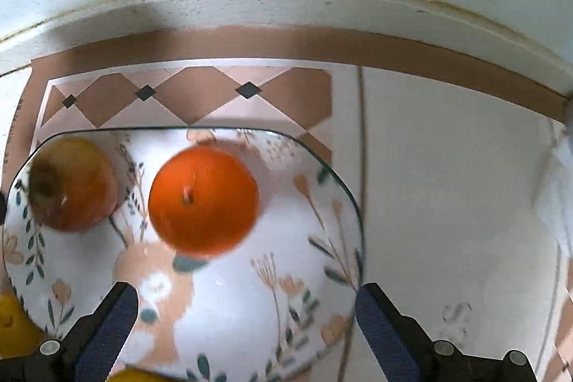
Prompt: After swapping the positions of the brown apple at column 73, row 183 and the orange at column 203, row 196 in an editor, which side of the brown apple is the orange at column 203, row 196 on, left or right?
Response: Left.

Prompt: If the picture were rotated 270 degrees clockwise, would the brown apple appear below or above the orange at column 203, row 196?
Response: Below.

